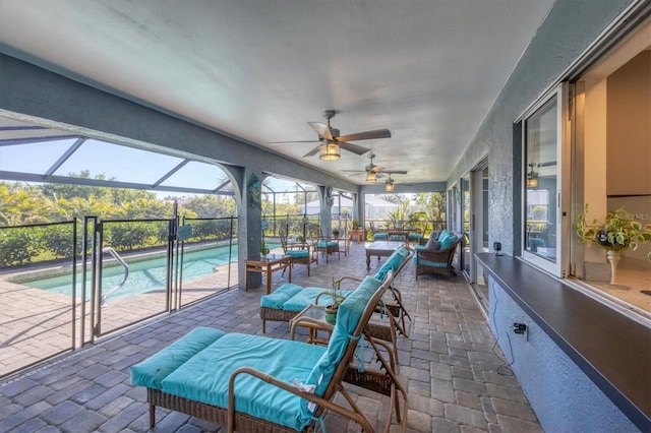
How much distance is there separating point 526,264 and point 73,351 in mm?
4661

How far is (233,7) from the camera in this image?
1.75 m

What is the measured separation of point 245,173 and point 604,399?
5.16 meters

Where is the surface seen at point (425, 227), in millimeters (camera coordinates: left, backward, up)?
(-4368, -11672, -466)

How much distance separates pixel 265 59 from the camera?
93.5 inches

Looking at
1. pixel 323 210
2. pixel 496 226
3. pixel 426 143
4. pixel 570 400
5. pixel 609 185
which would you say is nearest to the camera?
pixel 570 400

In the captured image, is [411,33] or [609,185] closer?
[411,33]

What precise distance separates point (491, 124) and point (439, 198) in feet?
31.4

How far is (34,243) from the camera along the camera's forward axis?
16.8 ft

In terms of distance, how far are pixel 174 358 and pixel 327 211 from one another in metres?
8.47

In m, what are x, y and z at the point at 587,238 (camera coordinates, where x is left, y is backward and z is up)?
(-1.69, -1.72, -0.14)

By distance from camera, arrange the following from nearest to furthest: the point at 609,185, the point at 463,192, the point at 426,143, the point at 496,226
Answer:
the point at 609,185, the point at 496,226, the point at 426,143, the point at 463,192

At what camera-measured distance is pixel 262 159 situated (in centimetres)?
570

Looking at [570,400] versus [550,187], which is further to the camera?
[550,187]

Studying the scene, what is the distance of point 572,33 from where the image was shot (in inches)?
63.2

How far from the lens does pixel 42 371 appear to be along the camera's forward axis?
98.9 inches

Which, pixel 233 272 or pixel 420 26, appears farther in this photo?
pixel 233 272

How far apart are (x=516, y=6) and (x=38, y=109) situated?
3919mm

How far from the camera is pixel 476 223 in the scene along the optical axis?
17.5ft

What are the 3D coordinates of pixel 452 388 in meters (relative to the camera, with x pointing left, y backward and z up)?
(-1.06, -2.25, -1.45)

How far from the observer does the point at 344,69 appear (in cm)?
253

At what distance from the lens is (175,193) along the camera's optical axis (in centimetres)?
795

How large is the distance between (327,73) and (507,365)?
3.29 meters
